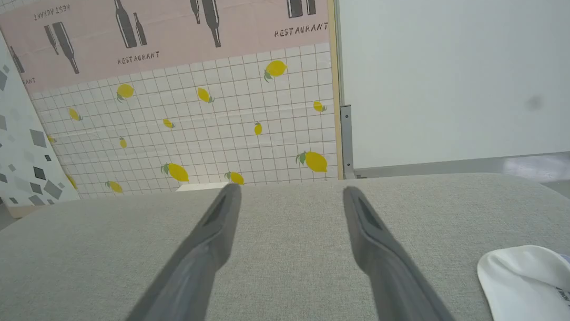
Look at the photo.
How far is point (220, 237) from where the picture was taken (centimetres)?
Approximately 8.3 centimetres.
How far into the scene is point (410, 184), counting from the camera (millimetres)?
Approximately 444 millimetres.
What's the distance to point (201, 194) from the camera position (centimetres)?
Approximately 52.2 centimetres.
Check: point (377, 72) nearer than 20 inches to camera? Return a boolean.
False
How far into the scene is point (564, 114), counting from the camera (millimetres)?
Approximately 984 millimetres.
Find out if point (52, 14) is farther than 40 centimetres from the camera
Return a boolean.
True
